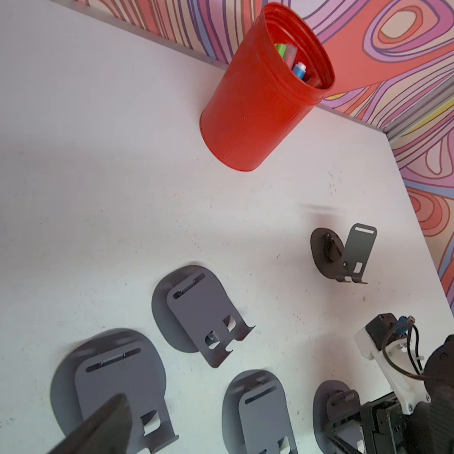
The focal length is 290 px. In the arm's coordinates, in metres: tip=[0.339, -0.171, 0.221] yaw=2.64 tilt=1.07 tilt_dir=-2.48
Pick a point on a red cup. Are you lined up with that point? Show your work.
Red cup: pixel (262, 100)
Where the gripper would land, going straight down: (125, 406)
Offset right in the image ≈ 0.057 m
Offset up in the image ≈ 0.287 m
Image right, in the arm's axes = (cos(yaw), sin(yaw)) = (cos(2.64), sin(2.64)) = (-0.877, 0.481)
Image up, in the arm's axes = (-sin(yaw), cos(yaw)) = (-0.481, -0.877)
Move = offset right × image right + offset up × image up = 0.057 × (-0.877, 0.481) + 0.287 × (-0.481, -0.877) = (-0.188, -0.224) m
Target = tip + move = (0.339, -0.171) + (-0.188, -0.224) = (0.151, -0.395) m
Length of the move = √((-0.188)² + (-0.224)²) = 0.292 m
Lined up (within 0.02 m)? 0.292 ≥ 0.02, so no
